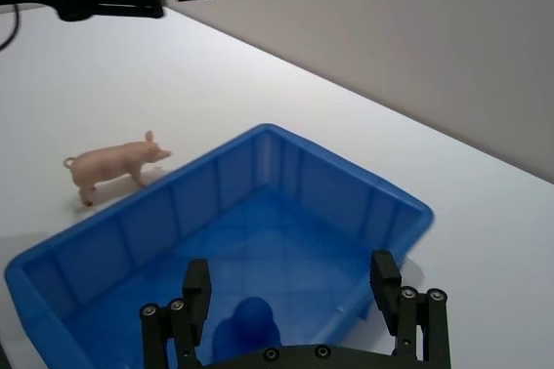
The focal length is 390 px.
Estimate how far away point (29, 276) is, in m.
0.236
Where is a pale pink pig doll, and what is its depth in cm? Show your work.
Pixel: (114, 165)
Opposite edges: (74, 184), (165, 149)
Apparent size = √((165 − 74)² + (184 − 149)²) = 97 px
Real size ≈ 9.0 cm
Distance from the camera = focal length × real size ÷ apparent size = 390 × 9.0 ÷ 97 = 36.2 cm
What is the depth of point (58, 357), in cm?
19.2
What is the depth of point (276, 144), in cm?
36.9
